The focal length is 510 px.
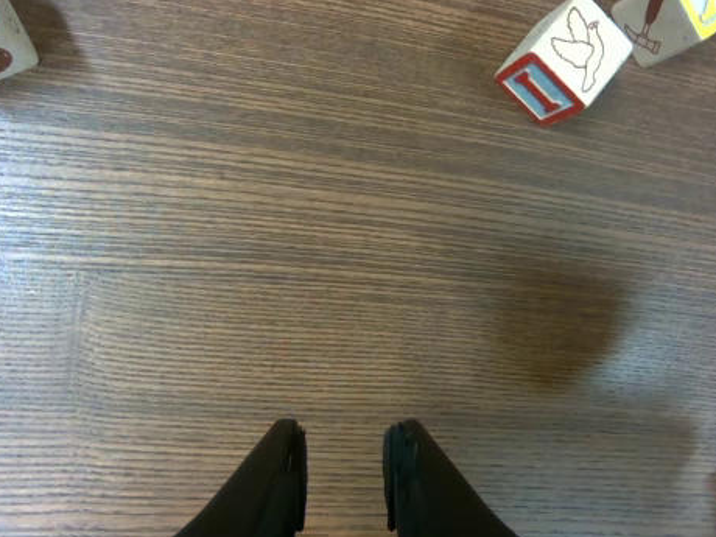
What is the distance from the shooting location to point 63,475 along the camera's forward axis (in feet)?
0.57

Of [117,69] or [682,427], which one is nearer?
[117,69]

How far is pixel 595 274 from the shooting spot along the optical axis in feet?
0.71

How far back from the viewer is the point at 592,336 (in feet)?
0.71

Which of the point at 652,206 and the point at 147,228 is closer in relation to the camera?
the point at 147,228

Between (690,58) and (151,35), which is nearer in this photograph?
(151,35)

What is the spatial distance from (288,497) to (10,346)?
13.9 centimetres

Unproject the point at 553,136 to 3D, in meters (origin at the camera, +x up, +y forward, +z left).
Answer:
(0.055, 0.209, -0.081)

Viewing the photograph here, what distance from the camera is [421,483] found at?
0.225 feet

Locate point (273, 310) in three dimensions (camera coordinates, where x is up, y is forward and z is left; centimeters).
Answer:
(-1.6, 18.8, 3.2)

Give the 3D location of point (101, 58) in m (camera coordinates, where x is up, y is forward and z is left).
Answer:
(0.073, 0.174, 0.089)

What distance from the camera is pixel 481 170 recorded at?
0.20 meters

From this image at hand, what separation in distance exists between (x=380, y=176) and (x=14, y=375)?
0.15 meters

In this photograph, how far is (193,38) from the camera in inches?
7.06

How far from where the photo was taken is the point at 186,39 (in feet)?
0.59

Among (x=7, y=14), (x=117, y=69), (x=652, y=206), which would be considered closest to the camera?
(x=7, y=14)

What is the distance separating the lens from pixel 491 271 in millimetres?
205

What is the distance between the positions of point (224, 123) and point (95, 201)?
53 mm

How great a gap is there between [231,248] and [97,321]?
0.173ft

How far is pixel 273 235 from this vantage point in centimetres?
18.7

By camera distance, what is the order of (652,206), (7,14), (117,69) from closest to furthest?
(7,14) < (117,69) < (652,206)

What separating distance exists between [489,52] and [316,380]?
147 mm

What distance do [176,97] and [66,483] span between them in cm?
14.2
